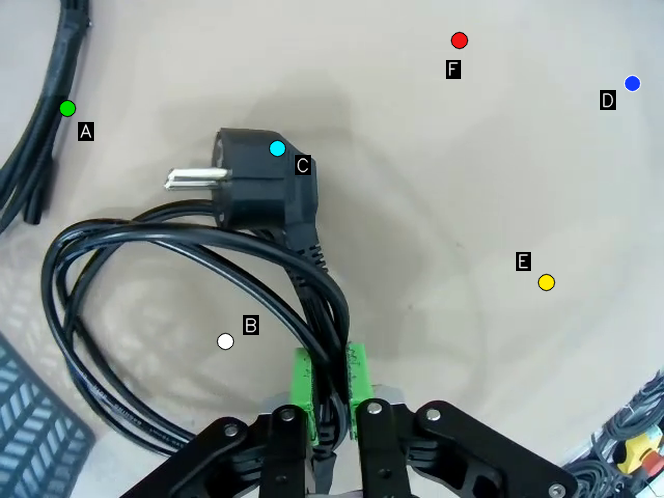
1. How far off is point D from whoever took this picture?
14.3 cm
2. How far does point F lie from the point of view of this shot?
13.6 cm
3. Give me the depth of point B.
17.8 cm
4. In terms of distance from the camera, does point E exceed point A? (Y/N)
Y
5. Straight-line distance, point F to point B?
17.8 cm
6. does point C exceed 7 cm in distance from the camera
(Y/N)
Y
